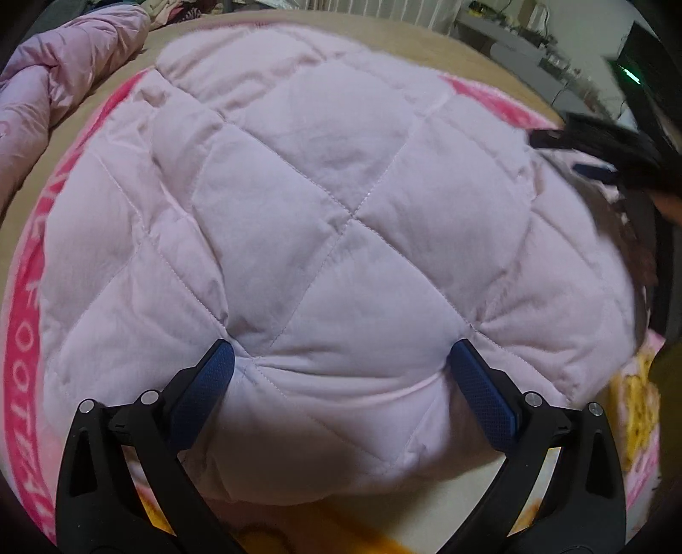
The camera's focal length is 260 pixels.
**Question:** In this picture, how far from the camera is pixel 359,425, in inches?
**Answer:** 3.7 inches

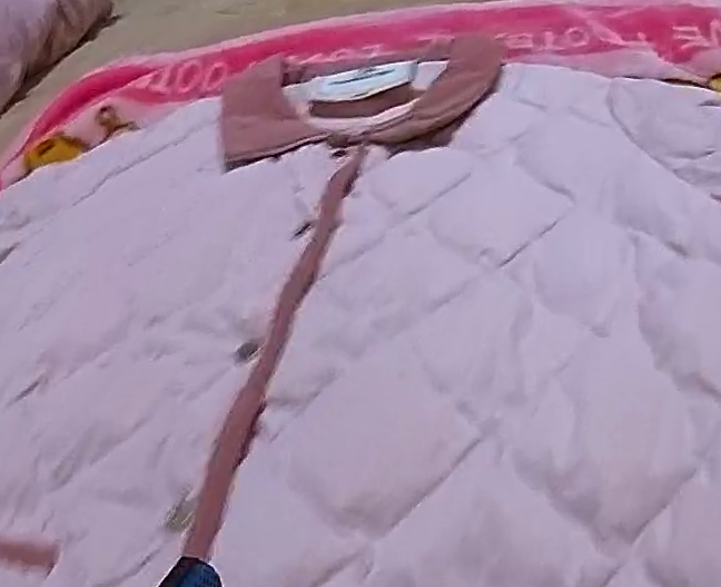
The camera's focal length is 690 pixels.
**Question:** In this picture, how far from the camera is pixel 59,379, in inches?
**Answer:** 13.3 inches

